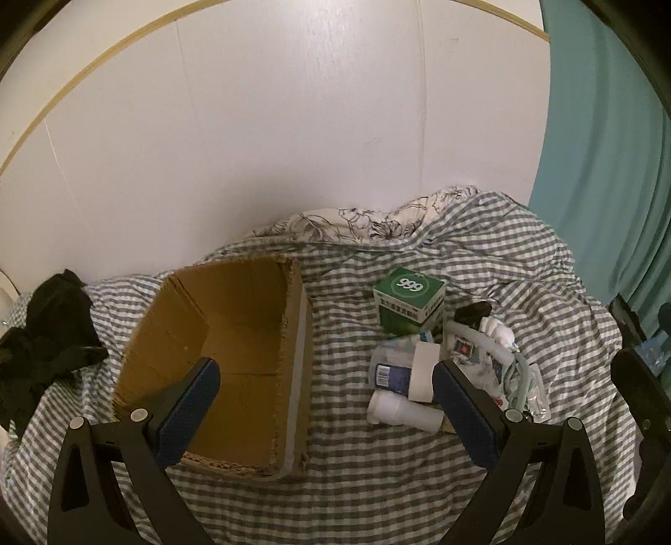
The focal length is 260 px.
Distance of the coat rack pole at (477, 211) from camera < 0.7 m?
The camera can't see the coat rack pole from here.
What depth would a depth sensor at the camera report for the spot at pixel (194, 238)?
Its depth is about 0.533 m.
